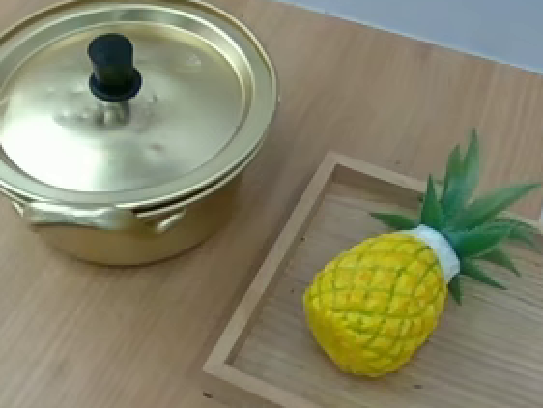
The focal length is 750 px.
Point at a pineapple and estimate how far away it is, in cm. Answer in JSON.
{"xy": [375, 304], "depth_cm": 32.8}
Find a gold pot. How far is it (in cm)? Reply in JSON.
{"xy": [116, 115], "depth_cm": 38.5}
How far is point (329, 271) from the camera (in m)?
0.347
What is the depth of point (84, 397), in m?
0.381
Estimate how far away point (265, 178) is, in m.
0.458
